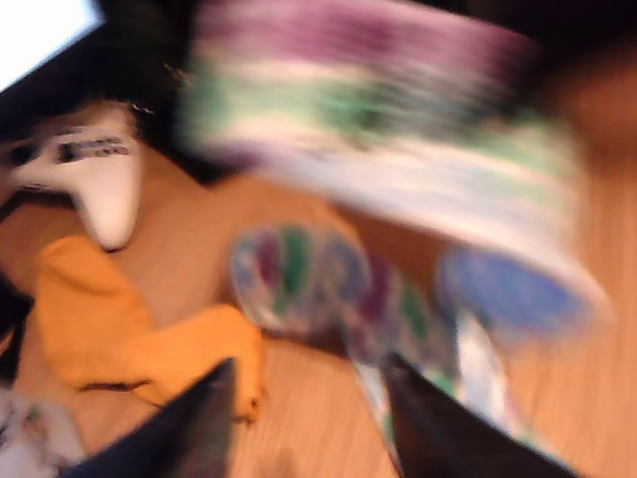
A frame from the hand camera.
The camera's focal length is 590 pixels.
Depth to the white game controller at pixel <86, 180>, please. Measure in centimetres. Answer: approximately 46.4 centimetres
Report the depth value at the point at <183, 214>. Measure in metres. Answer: approximately 0.521 metres
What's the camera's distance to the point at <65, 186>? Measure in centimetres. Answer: approximately 46.8 centimetres
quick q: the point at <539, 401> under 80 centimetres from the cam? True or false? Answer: true
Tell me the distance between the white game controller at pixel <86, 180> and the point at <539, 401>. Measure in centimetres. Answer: approximately 38.2 centimetres
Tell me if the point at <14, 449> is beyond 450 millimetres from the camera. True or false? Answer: false
